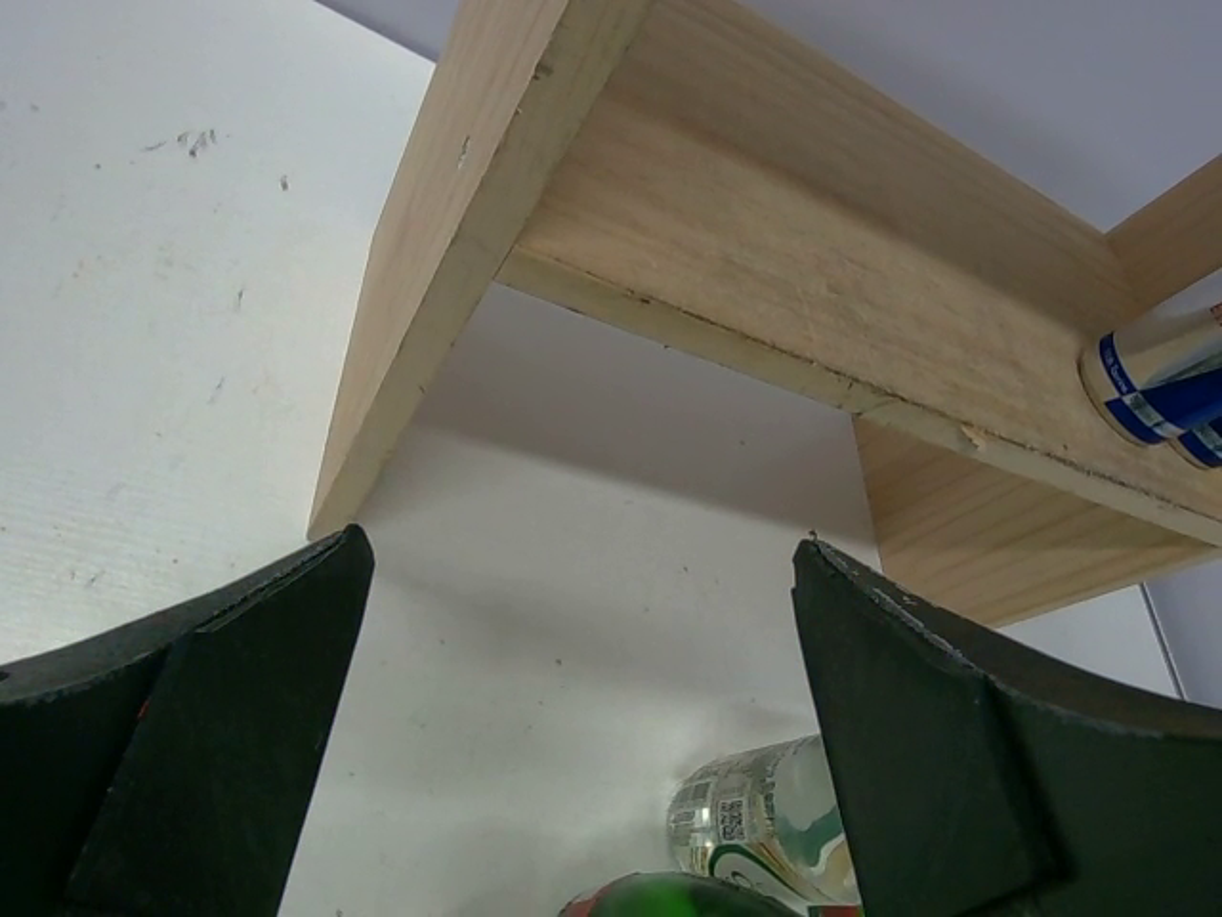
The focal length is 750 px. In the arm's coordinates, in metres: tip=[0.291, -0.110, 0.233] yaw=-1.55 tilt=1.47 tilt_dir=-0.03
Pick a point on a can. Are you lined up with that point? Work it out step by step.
Can: pixel (1152, 373)
Going straight down, the gripper lands at: (328, 752)
Error right in the picture ≈ 0.245 m
Error up in the picture ≈ 0.133 m
Picture right, in the arm's axes = (cos(yaw), sin(yaw)) = (cos(-1.55), sin(-1.55)) = (0.021, -1.000)
Picture up, in the arm's axes = (-sin(yaw), cos(yaw)) = (1.000, 0.021)
Move = error right · picture right + error up · picture up = 0.245 · (0.021, -1.000) + 0.133 · (1.000, 0.021) = (0.138, -0.242) m
New position = tip + move = (0.291, -0.110) + (0.138, -0.242) = (0.429, -0.352) m
Distance to move = √(0.138² + (-0.242)²) = 0.279 m
Lined up (within 0.02 m)? 0.279 ≥ 0.02, so no
